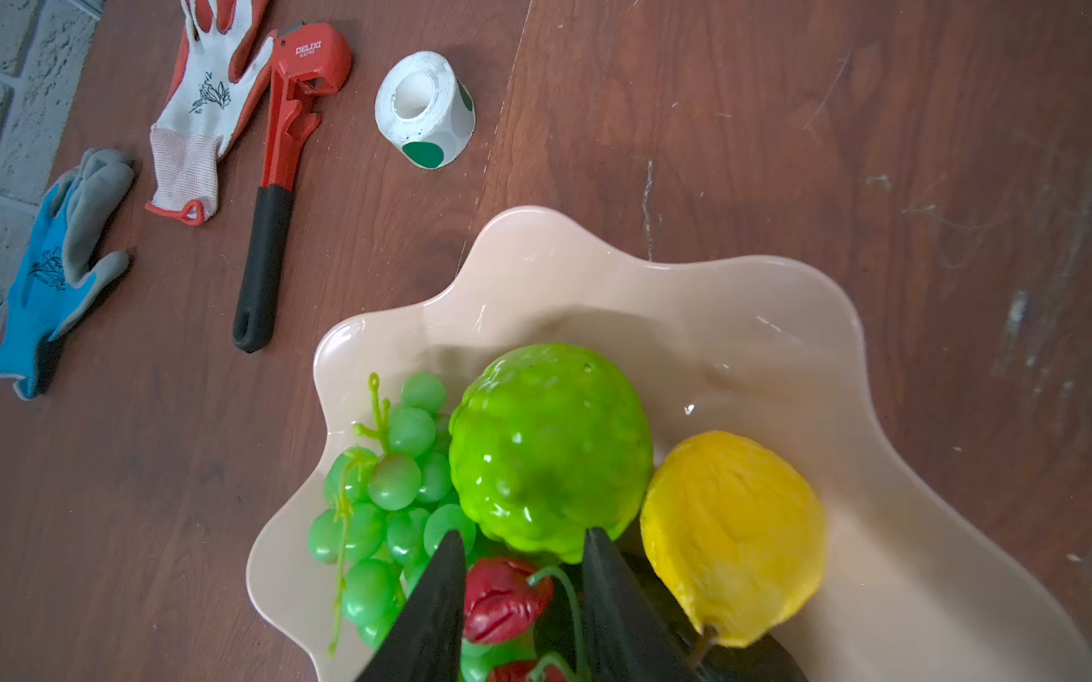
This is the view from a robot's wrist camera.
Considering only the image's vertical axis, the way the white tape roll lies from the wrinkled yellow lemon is up.
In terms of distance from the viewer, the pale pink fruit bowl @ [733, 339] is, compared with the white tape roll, closer.
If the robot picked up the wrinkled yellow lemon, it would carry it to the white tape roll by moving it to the left in the frame.
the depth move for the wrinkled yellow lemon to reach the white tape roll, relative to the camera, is farther
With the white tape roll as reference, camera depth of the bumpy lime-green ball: closer.
